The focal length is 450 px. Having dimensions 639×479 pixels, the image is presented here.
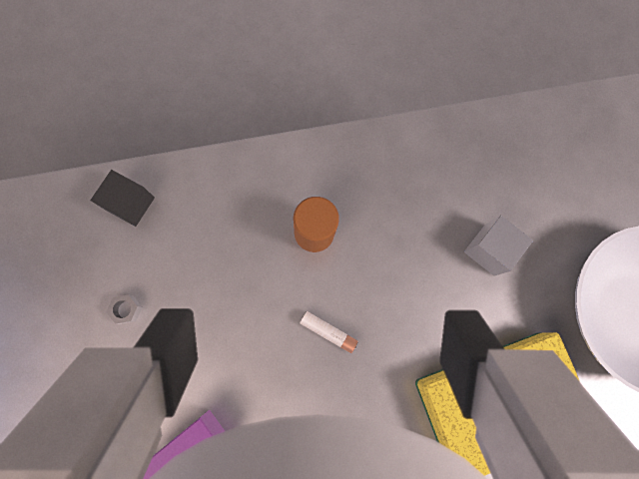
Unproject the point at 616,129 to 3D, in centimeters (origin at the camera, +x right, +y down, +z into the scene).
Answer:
(25.1, -9.3, 37.9)

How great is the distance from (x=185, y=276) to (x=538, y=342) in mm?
260

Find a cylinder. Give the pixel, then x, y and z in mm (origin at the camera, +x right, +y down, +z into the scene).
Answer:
(315, 224), at (-3, -10, 303)

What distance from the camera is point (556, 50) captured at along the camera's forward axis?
127.6 centimetres

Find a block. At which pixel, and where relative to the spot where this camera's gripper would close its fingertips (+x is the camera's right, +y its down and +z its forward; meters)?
[498,245], offset (0.129, -0.027, 0.179)

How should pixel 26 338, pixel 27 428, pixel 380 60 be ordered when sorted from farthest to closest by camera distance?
pixel 380 60 → pixel 26 338 → pixel 27 428

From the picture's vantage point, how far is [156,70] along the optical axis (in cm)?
121.4

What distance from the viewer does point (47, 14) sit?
48.63 inches

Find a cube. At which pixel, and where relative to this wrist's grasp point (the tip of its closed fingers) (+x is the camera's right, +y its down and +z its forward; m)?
(123, 198), offset (-0.141, -0.061, 0.178)

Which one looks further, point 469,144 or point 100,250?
point 469,144

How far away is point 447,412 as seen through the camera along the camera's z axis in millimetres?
302

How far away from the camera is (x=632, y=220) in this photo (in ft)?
1.19

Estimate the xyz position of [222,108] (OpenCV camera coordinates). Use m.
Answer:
(-0.260, -0.351, 1.199)

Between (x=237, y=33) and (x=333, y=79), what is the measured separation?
0.987 feet

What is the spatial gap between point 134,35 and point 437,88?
0.85 meters

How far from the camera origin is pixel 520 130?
375 mm

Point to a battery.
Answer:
(328,332)

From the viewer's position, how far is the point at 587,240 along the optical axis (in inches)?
14.08

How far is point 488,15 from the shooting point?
1291mm

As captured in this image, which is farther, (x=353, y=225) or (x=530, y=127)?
(x=530, y=127)

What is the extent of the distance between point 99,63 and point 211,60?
299mm
